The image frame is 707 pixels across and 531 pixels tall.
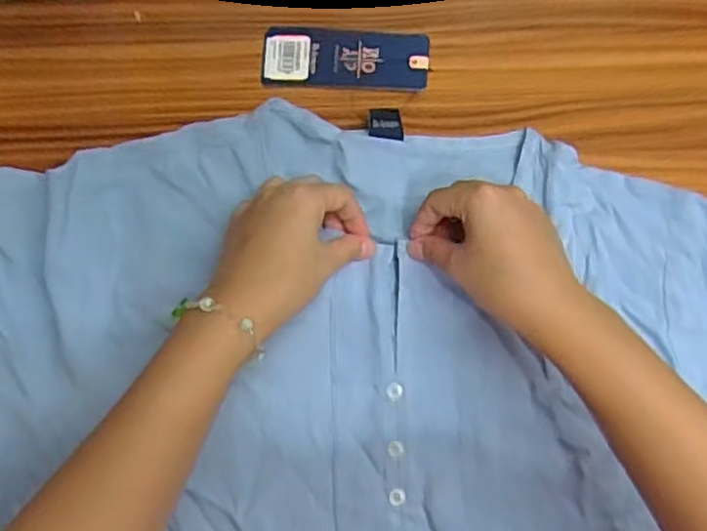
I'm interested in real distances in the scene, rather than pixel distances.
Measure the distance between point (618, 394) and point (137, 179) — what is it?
334 mm

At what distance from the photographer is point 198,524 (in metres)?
0.440

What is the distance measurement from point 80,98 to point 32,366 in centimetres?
24.6

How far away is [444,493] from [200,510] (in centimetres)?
15.3

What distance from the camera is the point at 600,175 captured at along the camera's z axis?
1.637ft

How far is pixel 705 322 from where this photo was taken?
46.9 centimetres

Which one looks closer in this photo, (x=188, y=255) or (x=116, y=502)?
(x=116, y=502)

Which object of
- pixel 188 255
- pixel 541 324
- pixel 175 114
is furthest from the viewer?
pixel 175 114

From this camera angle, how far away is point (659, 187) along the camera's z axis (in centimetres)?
49.3

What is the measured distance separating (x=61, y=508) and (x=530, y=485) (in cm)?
28.0

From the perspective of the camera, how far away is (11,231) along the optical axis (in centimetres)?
47.1

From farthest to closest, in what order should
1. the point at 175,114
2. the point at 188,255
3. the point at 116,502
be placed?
the point at 175,114 > the point at 188,255 > the point at 116,502

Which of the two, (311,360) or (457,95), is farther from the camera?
(457,95)

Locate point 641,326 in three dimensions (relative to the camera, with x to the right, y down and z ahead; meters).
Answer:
(0.191, 0.040, 0.471)

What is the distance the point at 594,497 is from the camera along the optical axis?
1.468 ft

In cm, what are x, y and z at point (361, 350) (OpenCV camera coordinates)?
(0.5, 5.6, 46.5)

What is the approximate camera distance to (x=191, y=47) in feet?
1.926

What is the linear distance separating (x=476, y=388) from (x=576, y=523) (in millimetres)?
103

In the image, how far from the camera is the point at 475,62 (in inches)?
20.50

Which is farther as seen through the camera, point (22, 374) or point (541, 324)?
point (22, 374)

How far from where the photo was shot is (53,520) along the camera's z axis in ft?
0.999

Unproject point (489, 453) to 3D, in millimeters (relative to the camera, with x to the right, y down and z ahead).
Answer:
(87, 120, 453)
